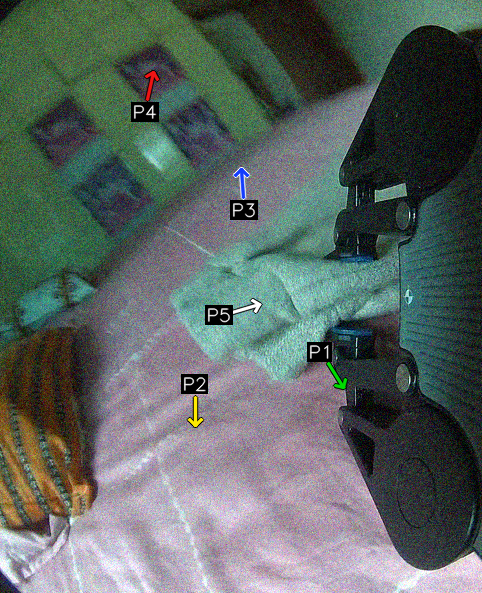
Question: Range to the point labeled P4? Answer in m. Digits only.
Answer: 1.403

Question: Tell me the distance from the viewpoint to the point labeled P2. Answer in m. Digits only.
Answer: 0.160

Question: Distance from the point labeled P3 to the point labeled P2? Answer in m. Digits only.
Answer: 0.664

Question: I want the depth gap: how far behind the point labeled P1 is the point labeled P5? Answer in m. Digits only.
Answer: 0.021

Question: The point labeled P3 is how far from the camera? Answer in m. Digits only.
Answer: 0.679

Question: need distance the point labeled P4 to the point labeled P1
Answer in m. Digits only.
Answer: 2.222

